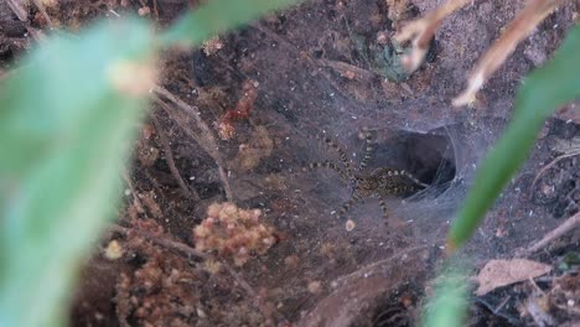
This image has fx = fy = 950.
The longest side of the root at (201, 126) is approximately 45 millimetres.
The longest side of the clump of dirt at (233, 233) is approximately 23 millimetres.
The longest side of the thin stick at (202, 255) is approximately 57 millimetres.
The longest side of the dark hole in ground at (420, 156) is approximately 30 millimetres.
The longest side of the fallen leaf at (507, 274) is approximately 21 millimetres.
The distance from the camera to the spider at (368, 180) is 337 millimetres.
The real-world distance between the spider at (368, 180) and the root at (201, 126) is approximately 65 millimetres.
